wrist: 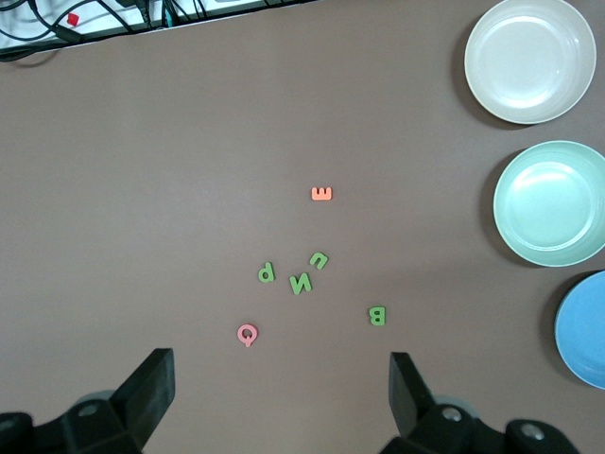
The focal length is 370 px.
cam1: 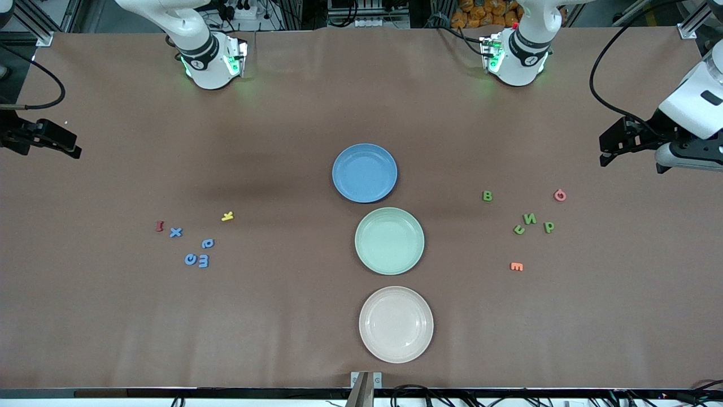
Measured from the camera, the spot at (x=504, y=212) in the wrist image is 59.1 cm away.
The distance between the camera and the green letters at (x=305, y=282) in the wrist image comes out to 61.5 cm.
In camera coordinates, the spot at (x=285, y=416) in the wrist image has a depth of 63.4 cm.
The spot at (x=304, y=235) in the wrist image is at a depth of 61.7 cm.
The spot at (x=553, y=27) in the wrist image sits 57.6 cm from the camera.
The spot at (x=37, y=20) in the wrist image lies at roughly 61.8 cm from the camera.
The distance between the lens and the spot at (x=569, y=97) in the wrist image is 57.2 cm.
